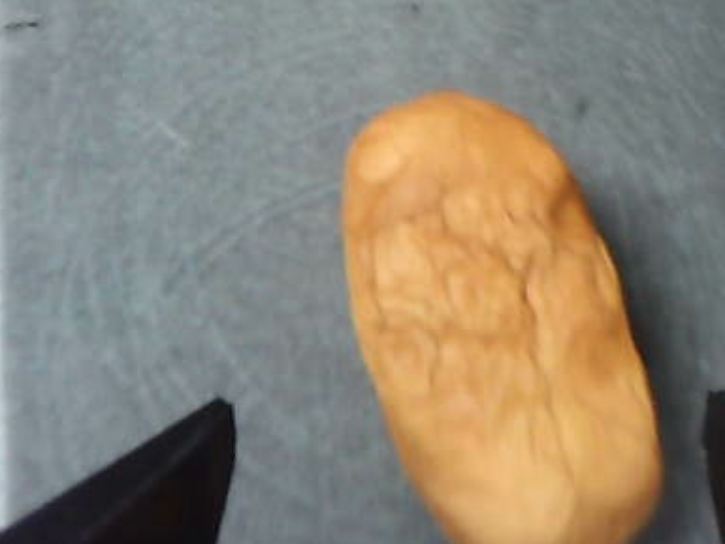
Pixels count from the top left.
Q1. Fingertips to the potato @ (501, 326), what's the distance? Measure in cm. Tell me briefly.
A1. From the end effector fingertips to the potato @ (501, 326) it is 3.1 cm.

